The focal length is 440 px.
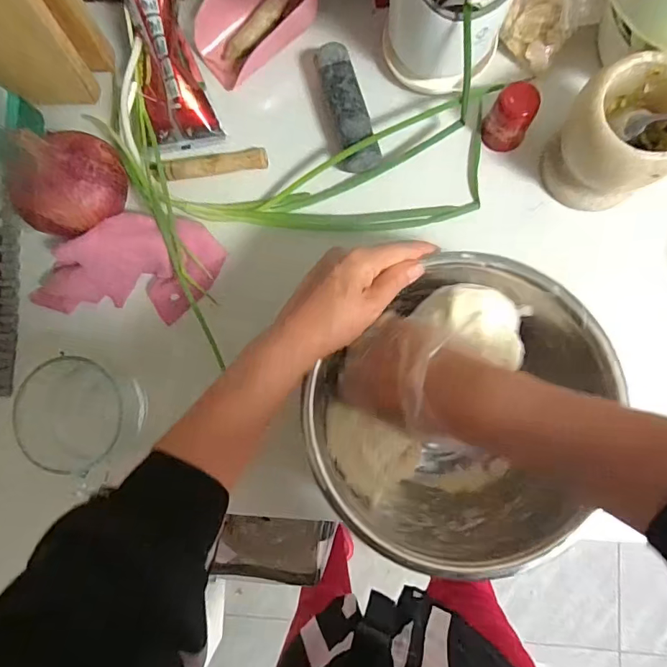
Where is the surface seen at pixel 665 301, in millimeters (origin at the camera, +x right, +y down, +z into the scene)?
(350, -34, 459)

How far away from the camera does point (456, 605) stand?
2.559 ft

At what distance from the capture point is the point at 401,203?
0.495 meters

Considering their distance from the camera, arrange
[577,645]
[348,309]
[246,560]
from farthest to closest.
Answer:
[577,645]
[246,560]
[348,309]

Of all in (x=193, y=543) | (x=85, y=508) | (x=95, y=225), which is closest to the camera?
(x=85, y=508)

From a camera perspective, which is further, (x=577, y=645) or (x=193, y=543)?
(x=577, y=645)

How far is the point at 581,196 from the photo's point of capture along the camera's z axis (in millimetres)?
443

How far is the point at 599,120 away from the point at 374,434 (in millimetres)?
320

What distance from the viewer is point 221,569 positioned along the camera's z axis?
0.493 m

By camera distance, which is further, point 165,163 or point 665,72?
point 165,163

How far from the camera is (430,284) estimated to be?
1.330 feet

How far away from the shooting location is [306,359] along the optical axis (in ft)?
1.027

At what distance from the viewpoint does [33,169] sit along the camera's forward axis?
418mm

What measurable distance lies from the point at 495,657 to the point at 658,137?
568mm

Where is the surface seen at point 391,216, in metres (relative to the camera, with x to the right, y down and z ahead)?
(0.062, -0.126, 0.470)

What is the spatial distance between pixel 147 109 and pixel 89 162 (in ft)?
0.306

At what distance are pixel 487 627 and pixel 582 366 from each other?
0.572 meters

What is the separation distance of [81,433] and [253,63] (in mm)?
430

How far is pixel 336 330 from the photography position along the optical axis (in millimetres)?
322

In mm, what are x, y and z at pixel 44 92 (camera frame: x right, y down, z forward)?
(-335, -280, 505)

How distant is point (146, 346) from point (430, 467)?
1.096 ft

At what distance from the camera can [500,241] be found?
578 mm
